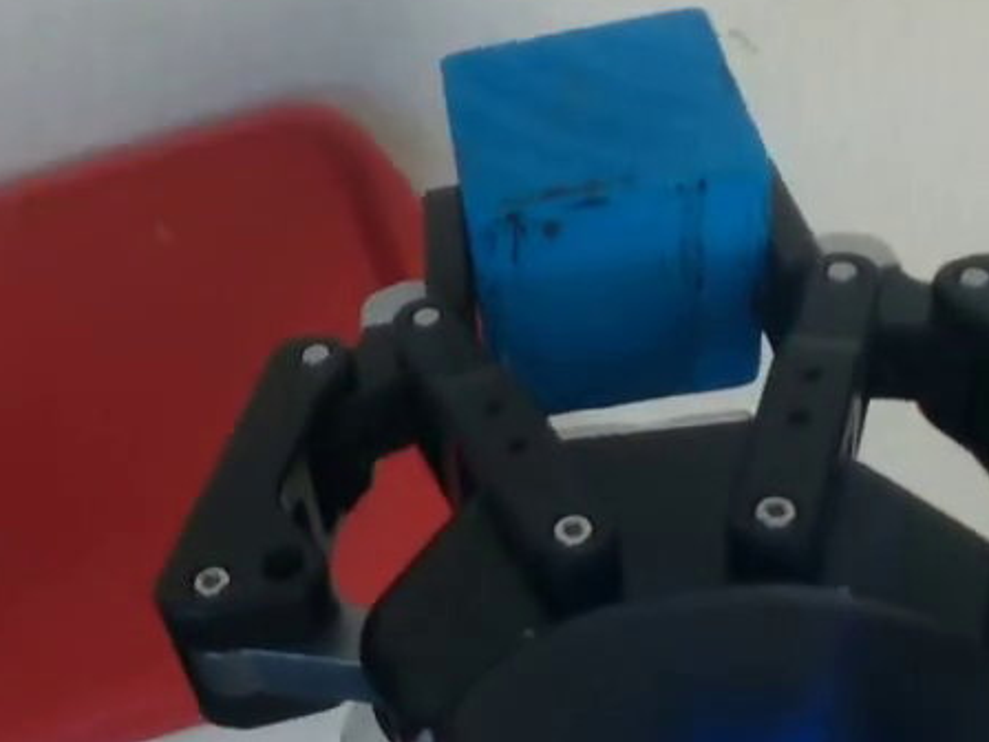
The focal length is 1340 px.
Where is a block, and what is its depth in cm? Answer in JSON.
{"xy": [610, 149], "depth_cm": 19.5}
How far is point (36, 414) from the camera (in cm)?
43.4
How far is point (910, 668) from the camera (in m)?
0.115
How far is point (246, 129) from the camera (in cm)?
36.6
